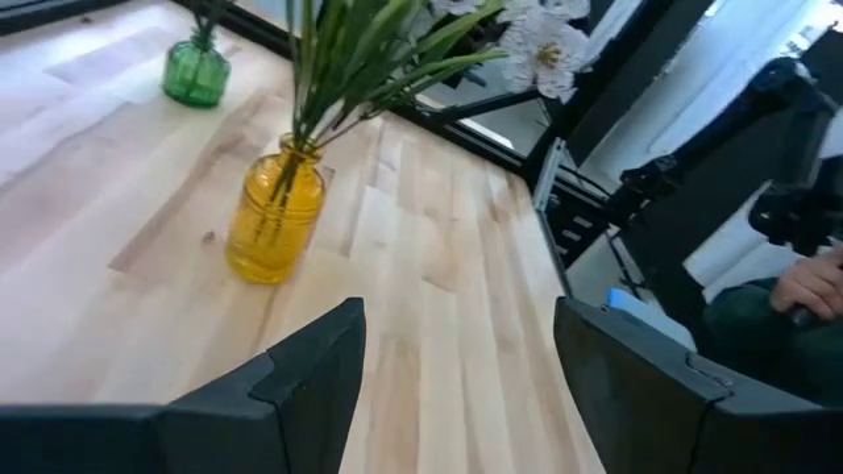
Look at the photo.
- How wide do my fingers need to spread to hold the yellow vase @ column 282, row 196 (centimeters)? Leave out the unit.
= 5.7
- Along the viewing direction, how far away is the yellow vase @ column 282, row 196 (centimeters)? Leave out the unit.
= 32.8
